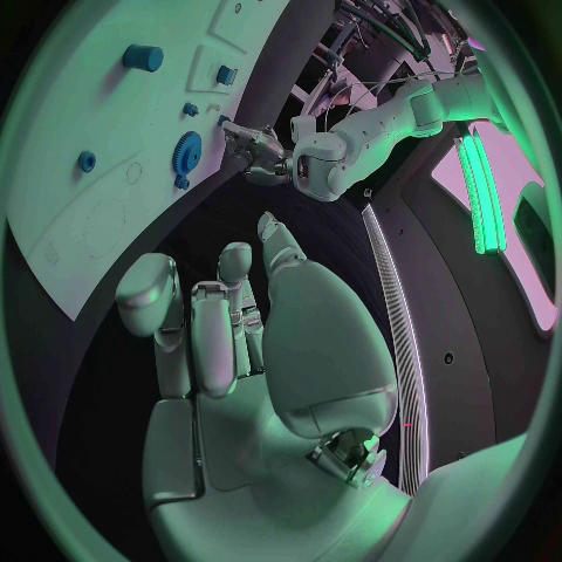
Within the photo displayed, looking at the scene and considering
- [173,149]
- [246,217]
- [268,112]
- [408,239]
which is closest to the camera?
[173,149]

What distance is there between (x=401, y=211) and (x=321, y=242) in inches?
63.46

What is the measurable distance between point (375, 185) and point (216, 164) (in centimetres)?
317.2

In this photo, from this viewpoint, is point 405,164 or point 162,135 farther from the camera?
point 405,164

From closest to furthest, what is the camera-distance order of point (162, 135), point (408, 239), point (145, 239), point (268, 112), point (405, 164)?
point (162, 135) → point (145, 239) → point (268, 112) → point (408, 239) → point (405, 164)

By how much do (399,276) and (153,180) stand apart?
6.745ft

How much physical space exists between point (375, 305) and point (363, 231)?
1259 millimetres

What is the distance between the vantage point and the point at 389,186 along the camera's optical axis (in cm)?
224.1

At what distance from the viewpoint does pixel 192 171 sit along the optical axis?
250 mm

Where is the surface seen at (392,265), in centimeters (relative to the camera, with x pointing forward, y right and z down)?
(162.5, 143.1, -15.5)

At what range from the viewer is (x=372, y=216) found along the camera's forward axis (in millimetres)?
2409

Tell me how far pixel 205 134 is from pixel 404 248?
216.0 cm

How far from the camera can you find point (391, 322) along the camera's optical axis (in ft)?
4.37

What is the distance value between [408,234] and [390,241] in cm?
28.7

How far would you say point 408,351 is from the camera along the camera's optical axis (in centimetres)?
102.6

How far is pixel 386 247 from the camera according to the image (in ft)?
6.00

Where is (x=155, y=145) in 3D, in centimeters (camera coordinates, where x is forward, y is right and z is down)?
(13.3, -15.1, -13.5)

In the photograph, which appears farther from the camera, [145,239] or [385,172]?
[385,172]

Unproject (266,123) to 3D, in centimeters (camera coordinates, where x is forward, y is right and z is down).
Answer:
(47.5, -3.8, -47.0)

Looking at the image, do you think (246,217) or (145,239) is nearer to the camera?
(145,239)

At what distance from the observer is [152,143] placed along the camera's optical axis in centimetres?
12.7

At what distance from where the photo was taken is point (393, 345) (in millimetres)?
1188

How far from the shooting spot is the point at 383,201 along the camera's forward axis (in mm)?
2264
